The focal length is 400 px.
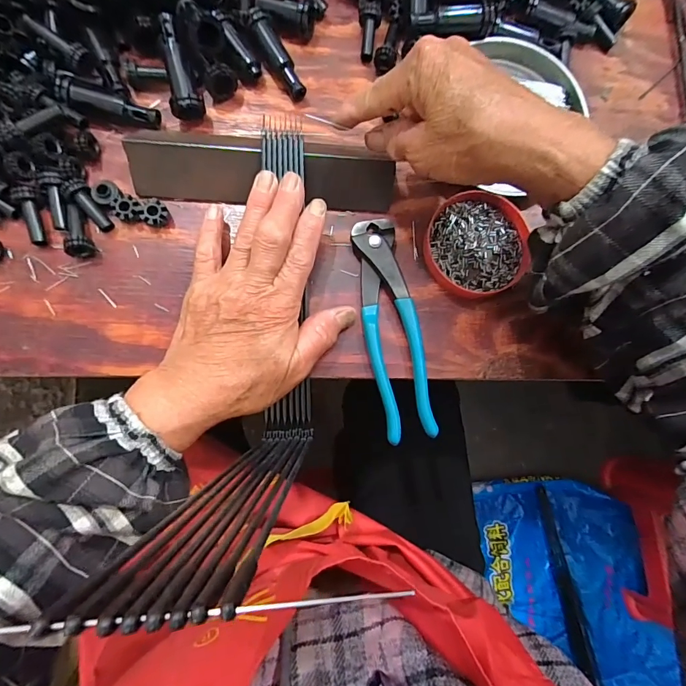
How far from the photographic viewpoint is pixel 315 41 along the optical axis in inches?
13.47

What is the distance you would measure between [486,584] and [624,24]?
566 millimetres

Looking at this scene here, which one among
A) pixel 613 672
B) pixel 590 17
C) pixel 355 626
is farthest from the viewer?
pixel 613 672

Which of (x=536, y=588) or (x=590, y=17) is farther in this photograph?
(x=536, y=588)

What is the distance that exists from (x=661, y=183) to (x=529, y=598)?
1093 millimetres

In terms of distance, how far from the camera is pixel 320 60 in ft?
1.110

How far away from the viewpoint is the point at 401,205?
1.060 feet

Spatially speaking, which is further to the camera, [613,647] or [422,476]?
[613,647]

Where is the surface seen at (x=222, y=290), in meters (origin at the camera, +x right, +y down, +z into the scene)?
(-0.079, -0.034, 0.270)

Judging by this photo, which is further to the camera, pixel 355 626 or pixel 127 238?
pixel 127 238

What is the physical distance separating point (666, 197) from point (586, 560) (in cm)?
111.6

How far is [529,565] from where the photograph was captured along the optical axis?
3.157ft

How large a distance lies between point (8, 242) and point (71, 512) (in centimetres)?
21.3

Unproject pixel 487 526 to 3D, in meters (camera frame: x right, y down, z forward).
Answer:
(0.375, 0.472, 0.994)

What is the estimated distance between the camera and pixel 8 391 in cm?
82.2

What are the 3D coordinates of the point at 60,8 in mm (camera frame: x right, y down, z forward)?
(-200, -239, 305)

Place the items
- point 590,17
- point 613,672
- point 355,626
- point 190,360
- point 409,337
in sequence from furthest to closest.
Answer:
1. point 613,672
2. point 590,17
3. point 409,337
4. point 190,360
5. point 355,626

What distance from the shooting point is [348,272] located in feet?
1.021

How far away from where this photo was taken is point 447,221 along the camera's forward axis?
0.312m

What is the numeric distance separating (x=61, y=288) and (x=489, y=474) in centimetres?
99.0

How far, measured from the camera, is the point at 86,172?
12.41 inches

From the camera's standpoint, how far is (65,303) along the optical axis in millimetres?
301

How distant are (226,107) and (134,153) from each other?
0.272 feet
